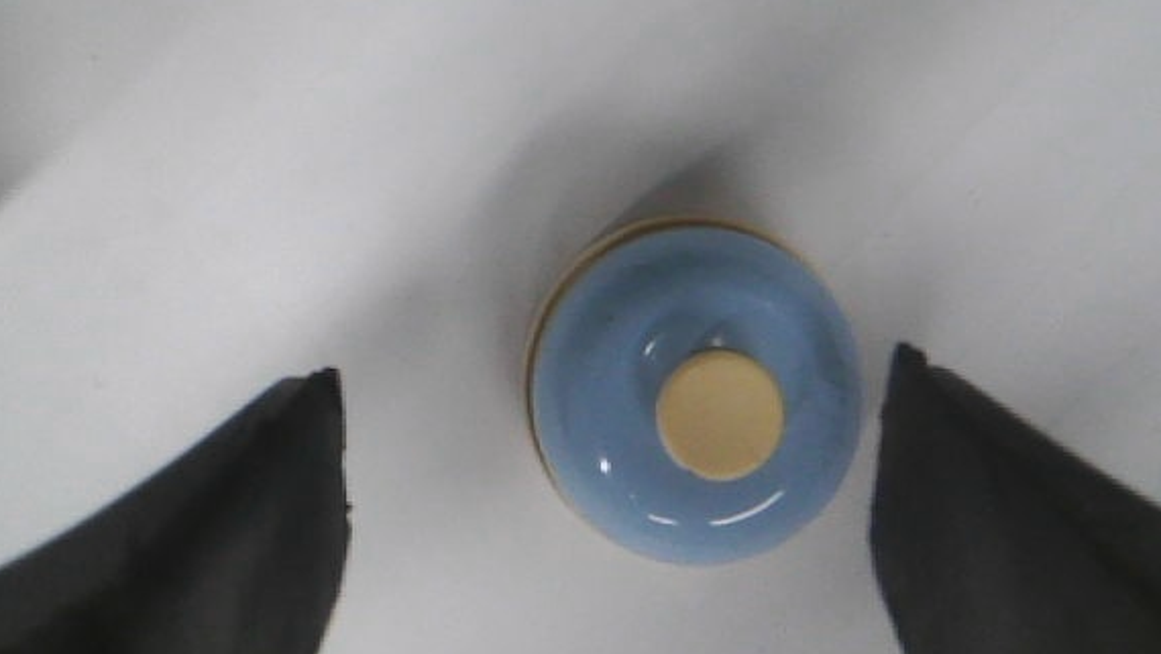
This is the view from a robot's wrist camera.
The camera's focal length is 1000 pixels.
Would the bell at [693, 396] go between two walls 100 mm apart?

Yep

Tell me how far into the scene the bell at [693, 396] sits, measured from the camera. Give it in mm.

158 mm.

